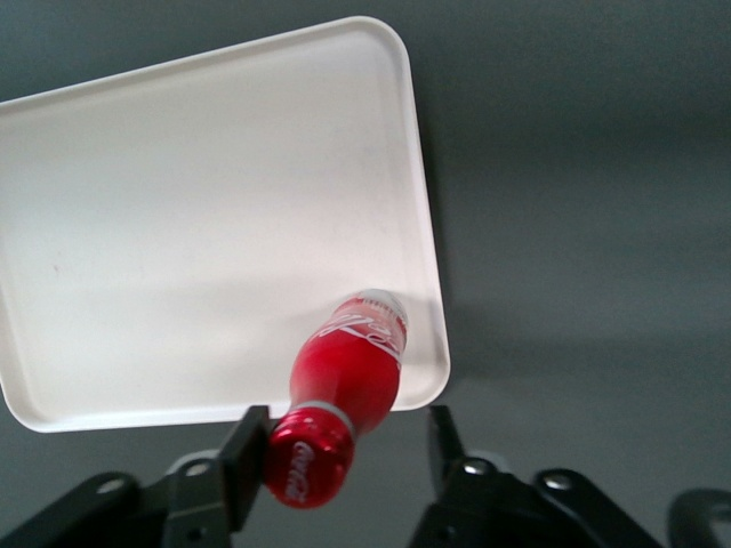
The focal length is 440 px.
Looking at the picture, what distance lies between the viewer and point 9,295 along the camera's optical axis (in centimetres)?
36.2

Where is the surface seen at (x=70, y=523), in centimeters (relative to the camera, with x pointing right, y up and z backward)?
(-6.1, -5.1, -8.9)

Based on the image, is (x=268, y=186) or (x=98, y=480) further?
(x=268, y=186)

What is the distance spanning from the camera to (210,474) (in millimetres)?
107

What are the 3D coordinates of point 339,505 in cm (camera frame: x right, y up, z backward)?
(-2.4, -18.0, -34.2)

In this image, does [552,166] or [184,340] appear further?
[184,340]

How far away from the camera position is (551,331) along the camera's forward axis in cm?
29.8

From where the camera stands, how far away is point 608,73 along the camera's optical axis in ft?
0.886

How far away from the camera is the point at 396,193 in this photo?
0.300 metres

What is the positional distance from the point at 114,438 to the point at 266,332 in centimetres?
17.1

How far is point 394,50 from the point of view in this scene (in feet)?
0.938

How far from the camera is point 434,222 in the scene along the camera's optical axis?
11.80 inches

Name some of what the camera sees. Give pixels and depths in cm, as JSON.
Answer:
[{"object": "tray", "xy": [206, 228], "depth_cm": 32.6}, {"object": "coke bottle", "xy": [348, 370], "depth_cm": 17.2}]

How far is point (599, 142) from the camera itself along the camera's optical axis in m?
0.276

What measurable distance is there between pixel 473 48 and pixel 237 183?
184 mm

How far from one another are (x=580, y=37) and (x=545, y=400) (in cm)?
23.7

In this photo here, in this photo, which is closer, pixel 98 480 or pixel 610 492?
pixel 98 480

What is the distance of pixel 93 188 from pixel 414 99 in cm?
25.1
